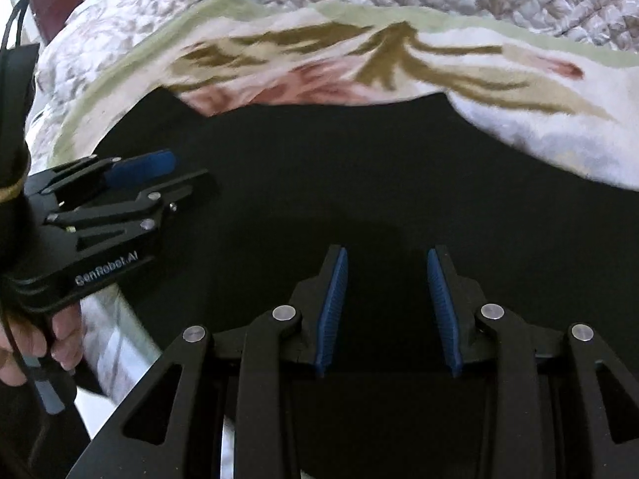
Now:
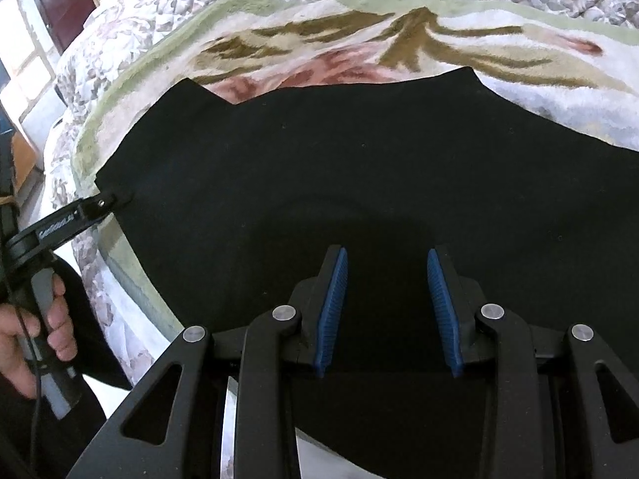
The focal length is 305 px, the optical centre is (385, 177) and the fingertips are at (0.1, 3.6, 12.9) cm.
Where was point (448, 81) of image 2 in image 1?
[421, 106]
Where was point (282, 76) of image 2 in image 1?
[257, 88]
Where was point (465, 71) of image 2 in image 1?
[439, 97]
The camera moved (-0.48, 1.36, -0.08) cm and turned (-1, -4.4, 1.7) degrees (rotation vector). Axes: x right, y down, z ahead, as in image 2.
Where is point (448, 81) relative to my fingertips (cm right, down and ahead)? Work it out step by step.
Match in image 1: (421, 106)
Lens distortion: too large to triangulate
Estimated depth ≈ 20.3 cm
Right of the camera ≈ 4.4 cm
Down from the camera ≈ -6.7 cm
Offset = (right, down, depth) - fingertips = (4.4, -6.7, 20.3) - (0.1, 3.6, 12.9) = (4.3, -10.3, 7.4) cm
Between the fingers? no
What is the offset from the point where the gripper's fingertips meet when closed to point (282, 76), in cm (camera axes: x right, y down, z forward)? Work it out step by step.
Match in image 1: (257, 88)
Lens distortion: too large to triangulate
Estimated depth ≈ 31.8 cm
Right of the camera ≈ -11.7 cm
Down from the camera ≈ -11.5 cm
Offset = (right, down, depth) - fingertips = (-11.7, -11.5, 31.8) - (0.1, 3.6, 12.9) = (-11.8, -15.1, 18.9) cm
Between the fingers? no
